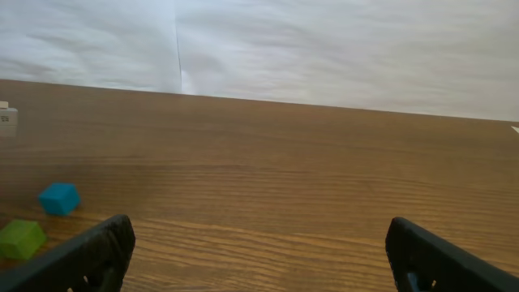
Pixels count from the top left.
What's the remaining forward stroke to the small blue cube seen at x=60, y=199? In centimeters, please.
approx. 16.3 cm

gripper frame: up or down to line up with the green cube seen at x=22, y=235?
down

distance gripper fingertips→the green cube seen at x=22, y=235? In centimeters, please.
approx. 28.3 cm

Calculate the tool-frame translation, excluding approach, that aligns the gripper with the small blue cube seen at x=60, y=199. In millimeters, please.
233 mm to the left, 123 mm down

